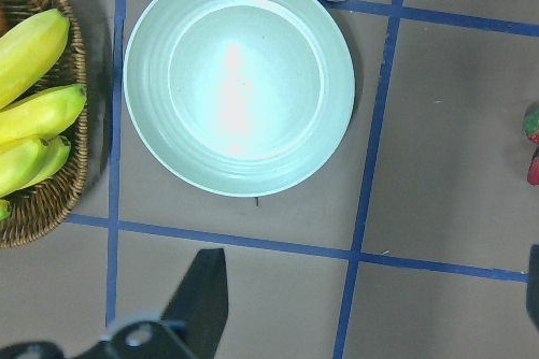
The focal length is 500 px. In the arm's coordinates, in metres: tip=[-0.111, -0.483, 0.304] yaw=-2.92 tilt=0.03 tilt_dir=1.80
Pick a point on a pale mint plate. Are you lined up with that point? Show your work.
Pale mint plate: at (239, 83)
Spot straight below the gripper: (359, 100)
Offset right in the image ~ -0.105 m
Offset up in the image ~ 0.019 m
Image right, in the arm's axes = (cos(yaw), sin(yaw)) = (cos(-2.92), sin(-2.92)) = (-0.976, -0.220)
Image up, in the arm's axes = (-sin(yaw), cos(yaw)) = (0.220, -0.976)
Move = offset right * image right + offset up * image up = -0.105 * (-0.976, -0.220) + 0.019 * (0.220, -0.976) = (0.107, 0.005) m
New position = tip + move = (-0.111, -0.483) + (0.107, 0.005) = (-0.004, -0.478) m
Distance to move = sqrt(0.107**2 + 0.005**2) = 0.107 m
Lined up (within 0.02 m)? 0.107 >= 0.02, so no
